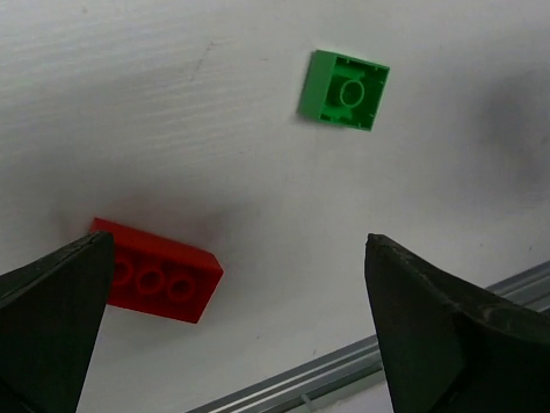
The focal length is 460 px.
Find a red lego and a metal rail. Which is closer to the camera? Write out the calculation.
Red lego: at (164, 279), depth: about 21.4 cm
Metal rail: at (355, 355), depth: about 31.5 cm
Compare the depths: 21.4 < 31.5
Closer to the camera: red lego
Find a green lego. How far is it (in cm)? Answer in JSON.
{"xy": [344, 91], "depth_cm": 21.9}
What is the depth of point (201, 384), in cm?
27.4
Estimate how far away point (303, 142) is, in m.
0.24
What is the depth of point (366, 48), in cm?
23.2
